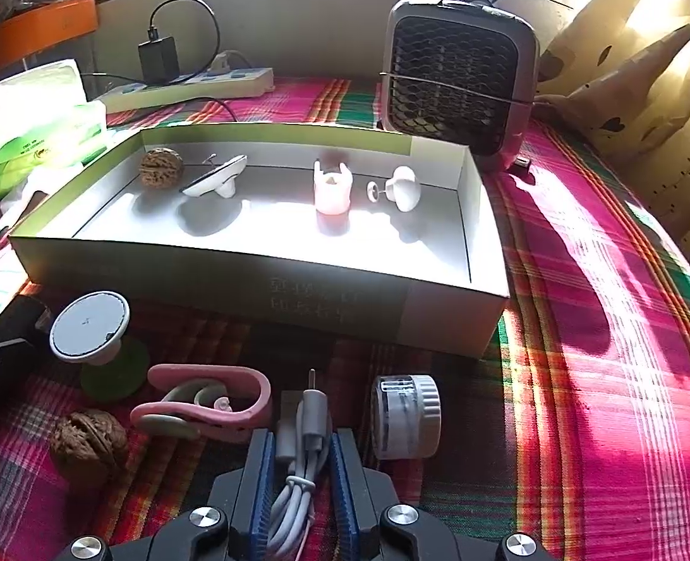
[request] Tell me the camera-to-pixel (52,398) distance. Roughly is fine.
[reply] approximately 0.13 m
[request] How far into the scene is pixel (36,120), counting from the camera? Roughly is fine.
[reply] approximately 0.27 m
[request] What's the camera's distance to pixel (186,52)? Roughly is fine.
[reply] approximately 0.55 m
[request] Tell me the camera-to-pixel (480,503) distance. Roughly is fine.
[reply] approximately 0.11 m
